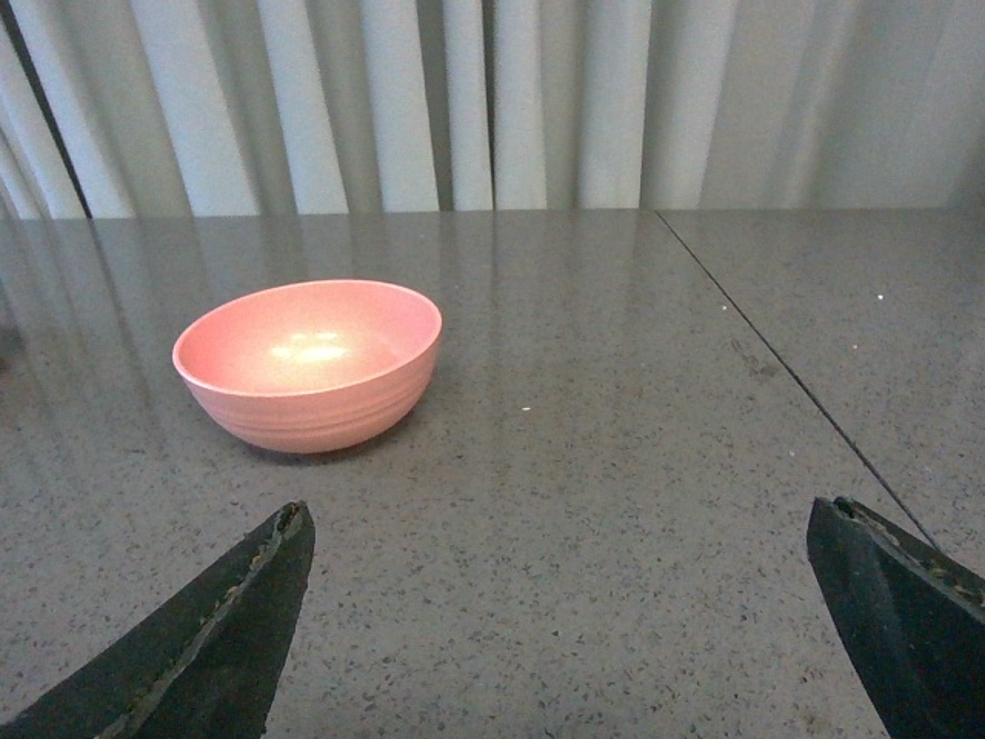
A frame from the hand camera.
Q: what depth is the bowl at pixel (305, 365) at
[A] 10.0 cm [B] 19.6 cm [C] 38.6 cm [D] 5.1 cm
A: [C] 38.6 cm
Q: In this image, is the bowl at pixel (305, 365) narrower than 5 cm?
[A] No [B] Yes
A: [A] No
